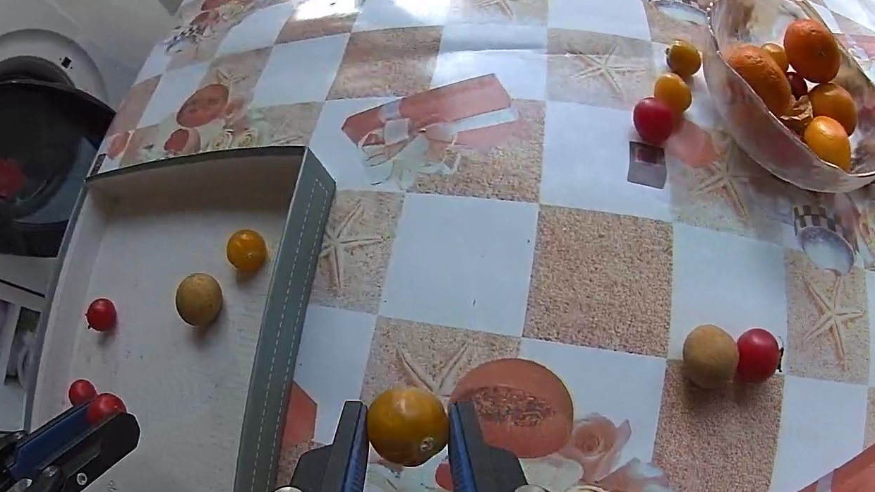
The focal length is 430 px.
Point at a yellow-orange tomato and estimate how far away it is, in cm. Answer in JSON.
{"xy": [406, 421], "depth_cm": 10.8}
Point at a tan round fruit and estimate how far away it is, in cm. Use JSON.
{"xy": [198, 300], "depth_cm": 20.4}
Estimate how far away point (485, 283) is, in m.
0.190
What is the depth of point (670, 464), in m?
0.149
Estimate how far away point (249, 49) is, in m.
0.285
